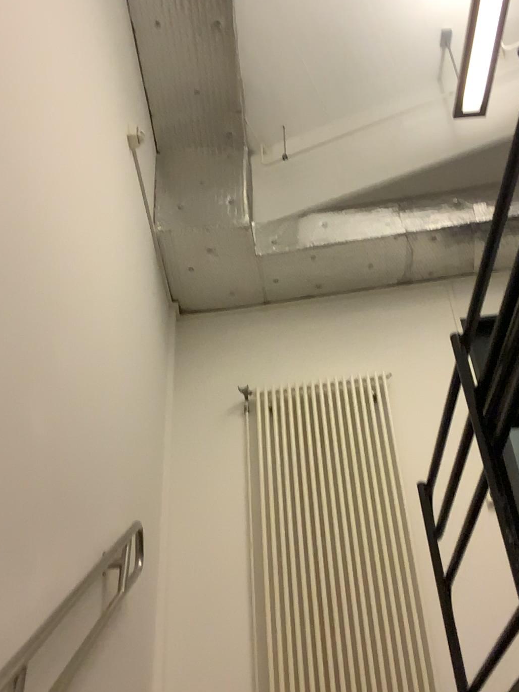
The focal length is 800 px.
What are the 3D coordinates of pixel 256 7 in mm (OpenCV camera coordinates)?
(-16, -1938, 4533)

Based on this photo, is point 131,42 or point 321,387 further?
point 321,387

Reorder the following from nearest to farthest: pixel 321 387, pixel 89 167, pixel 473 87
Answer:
pixel 89 167, pixel 473 87, pixel 321 387

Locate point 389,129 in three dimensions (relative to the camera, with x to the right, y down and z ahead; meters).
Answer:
(0.79, -1.33, 4.84)

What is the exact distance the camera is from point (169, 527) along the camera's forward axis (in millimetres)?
4349

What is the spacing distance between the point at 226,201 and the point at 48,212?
2326 mm

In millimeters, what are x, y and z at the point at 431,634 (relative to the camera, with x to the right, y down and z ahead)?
(784, 1312, 3685)

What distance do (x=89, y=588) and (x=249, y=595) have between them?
1.52 m

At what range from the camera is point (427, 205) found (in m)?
4.70

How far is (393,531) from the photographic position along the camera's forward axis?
4001mm

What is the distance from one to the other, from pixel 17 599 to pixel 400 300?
341 centimetres

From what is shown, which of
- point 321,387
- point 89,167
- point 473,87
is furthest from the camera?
point 321,387

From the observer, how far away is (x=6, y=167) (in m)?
2.06

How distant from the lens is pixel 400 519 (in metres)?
4.03

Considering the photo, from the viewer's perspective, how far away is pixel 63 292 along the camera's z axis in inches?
100

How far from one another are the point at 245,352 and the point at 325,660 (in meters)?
1.86

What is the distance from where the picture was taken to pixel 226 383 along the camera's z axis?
15.7 feet

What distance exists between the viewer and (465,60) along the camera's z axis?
4.02 m

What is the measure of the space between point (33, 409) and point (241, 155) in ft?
9.97

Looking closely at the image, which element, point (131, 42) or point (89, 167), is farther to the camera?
point (131, 42)

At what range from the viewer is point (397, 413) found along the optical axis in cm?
442

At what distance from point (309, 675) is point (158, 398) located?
1797 millimetres
